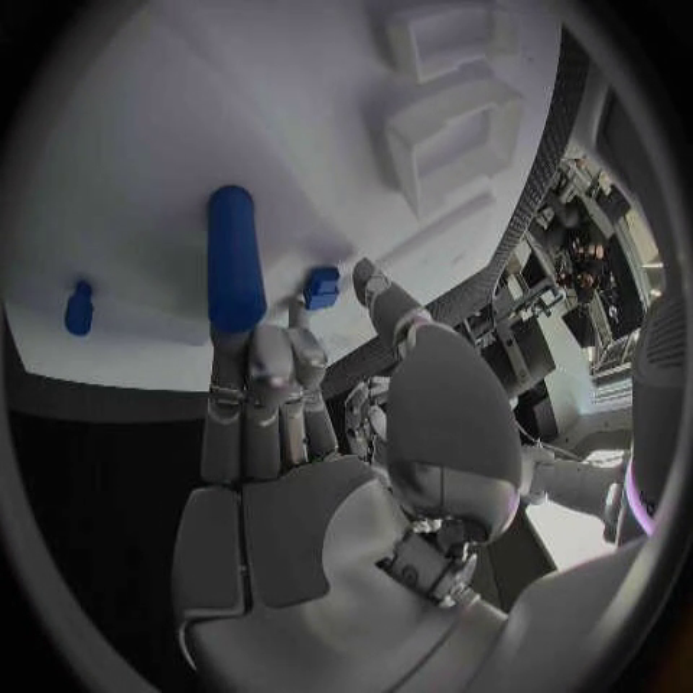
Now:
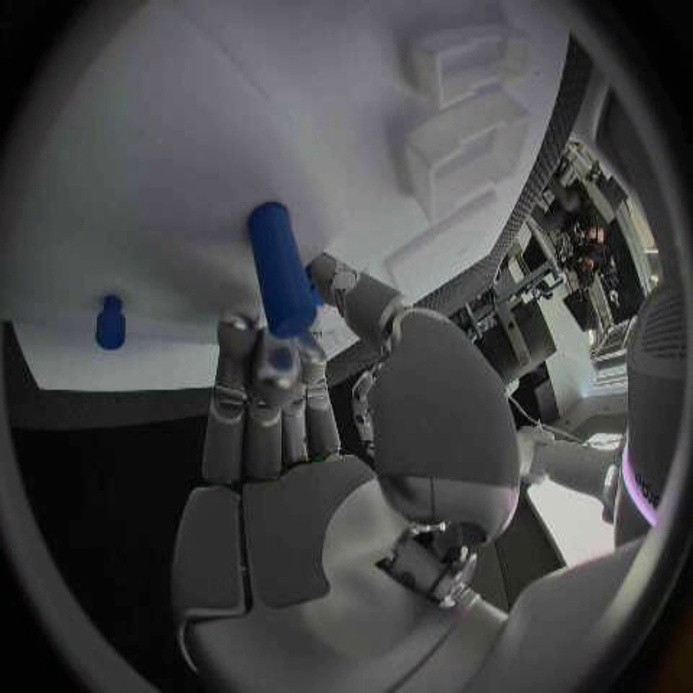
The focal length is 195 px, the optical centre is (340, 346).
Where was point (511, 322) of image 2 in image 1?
[510, 339]
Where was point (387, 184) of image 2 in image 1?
[369, 176]
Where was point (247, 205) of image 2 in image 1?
[210, 190]
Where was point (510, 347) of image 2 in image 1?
[509, 364]
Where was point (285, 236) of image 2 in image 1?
[243, 219]
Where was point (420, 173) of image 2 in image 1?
[403, 161]
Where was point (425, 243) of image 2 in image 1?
[416, 246]
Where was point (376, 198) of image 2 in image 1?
[357, 191]
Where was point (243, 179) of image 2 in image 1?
[206, 164]
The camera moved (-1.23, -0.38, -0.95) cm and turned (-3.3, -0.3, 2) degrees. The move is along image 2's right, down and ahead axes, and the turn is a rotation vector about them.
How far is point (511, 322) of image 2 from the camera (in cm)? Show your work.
Match in image 1: (510, 339)
Lens distortion: too large to triangulate
Estimated depth ~ 89.1 cm
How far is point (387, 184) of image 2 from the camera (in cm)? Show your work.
Match in image 1: (369, 176)
Lens distortion: too large to triangulate
Estimated depth ~ 8.6 cm
